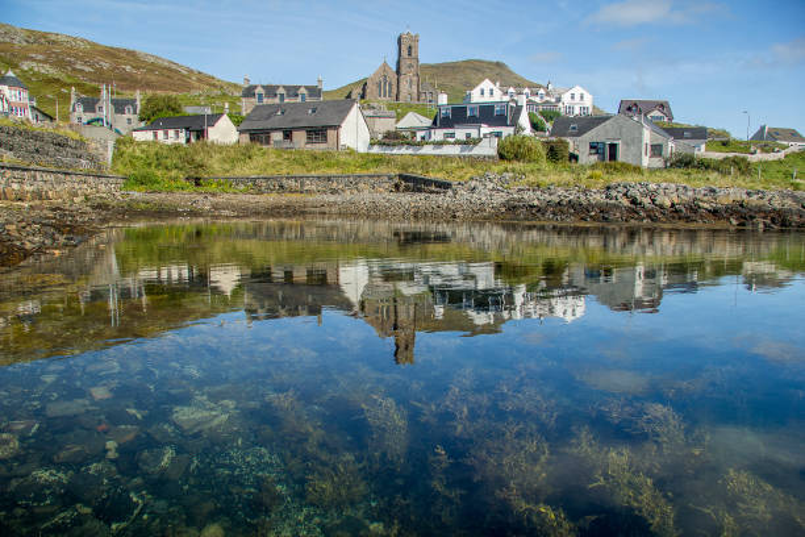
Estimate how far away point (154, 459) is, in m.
4.758
